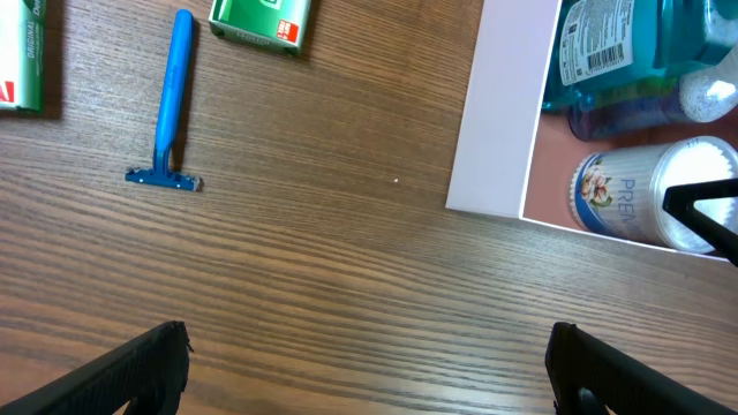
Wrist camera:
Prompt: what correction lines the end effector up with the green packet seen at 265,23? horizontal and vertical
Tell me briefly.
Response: 0.064 meters left and 0.073 meters up, roughly.

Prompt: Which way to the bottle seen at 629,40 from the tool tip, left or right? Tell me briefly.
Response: The answer is right.

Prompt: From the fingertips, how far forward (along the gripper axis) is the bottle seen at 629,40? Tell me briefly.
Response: Looks like 0.166 meters.

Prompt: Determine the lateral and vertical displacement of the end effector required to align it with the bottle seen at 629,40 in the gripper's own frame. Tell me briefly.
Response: It's 0.151 meters right and 0.065 meters up.

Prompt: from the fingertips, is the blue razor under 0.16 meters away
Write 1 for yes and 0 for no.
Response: 0

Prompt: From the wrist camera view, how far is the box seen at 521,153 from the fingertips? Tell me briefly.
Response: 0.156 meters.

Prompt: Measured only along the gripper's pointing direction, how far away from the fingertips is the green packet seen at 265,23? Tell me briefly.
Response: Around 0.188 meters forward.

